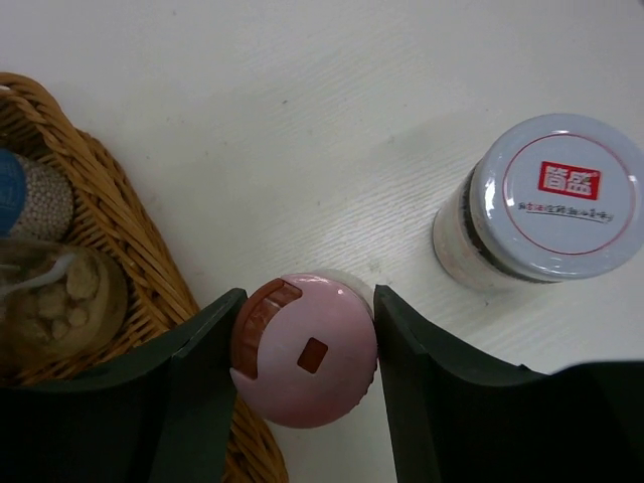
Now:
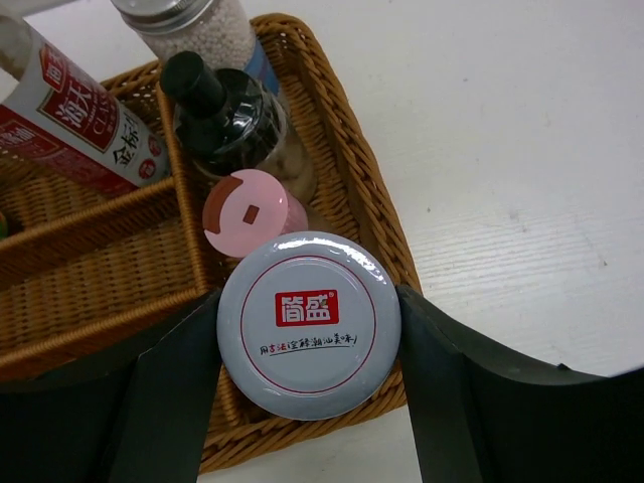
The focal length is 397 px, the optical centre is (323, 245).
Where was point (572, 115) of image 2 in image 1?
[413, 124]
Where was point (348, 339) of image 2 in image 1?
out of view
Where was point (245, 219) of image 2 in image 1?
out of view
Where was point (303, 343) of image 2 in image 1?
out of view
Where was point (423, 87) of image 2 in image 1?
[234, 122]
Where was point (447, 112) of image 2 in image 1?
[269, 149]
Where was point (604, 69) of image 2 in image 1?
[438, 61]
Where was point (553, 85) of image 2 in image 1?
[386, 90]
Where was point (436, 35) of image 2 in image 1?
[237, 50]
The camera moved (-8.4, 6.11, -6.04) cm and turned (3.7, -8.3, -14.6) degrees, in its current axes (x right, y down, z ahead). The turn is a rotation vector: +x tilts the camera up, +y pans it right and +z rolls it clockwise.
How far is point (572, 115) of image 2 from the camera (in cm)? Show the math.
In image 1: (413, 124)
Lens distortion: small
Without the rotation = (413, 124) rotated by (-3.7, 8.3, 14.6) degrees = (499, 181)
Disparity in x = 499 − 572 = -73 px
Pixels from centre = 499 − 323 = 176 px
Depth = (focal length × move right − pixels from centre × move ahead) / disparity = (397 × (-8.4) − 176 × (-6.04)) / (-73) = (-3334.8 − (-1063.04)) / (-73) = -2271.76 / (-73) = 31.1 cm
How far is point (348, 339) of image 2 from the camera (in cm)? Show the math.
In image 1: out of view, so can't triangulate
Estimated depth ≈ 12.6 cm
